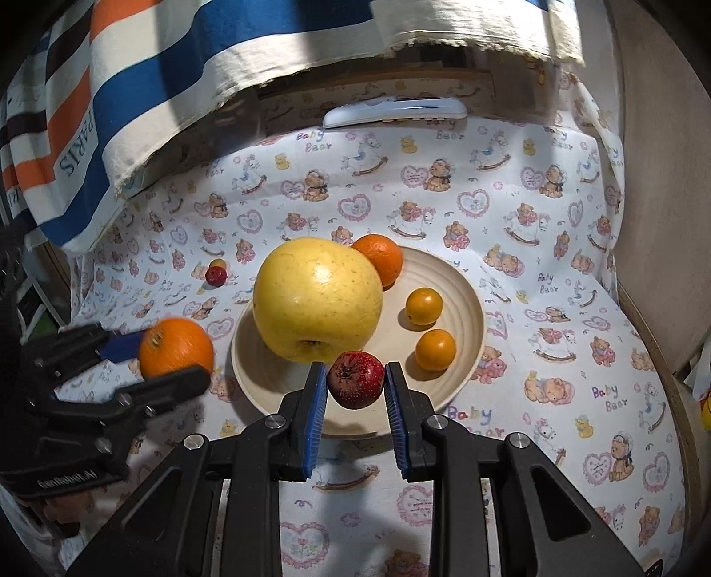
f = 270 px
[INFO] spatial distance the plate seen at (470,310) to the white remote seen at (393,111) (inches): 7
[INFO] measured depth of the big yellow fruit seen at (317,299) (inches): 6
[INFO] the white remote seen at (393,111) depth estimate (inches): 8
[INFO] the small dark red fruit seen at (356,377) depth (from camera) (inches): 4
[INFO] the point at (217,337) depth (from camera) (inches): 10
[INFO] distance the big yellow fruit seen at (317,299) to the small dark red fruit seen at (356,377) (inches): 2
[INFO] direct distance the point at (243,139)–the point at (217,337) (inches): 9
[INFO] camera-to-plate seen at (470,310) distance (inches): 8
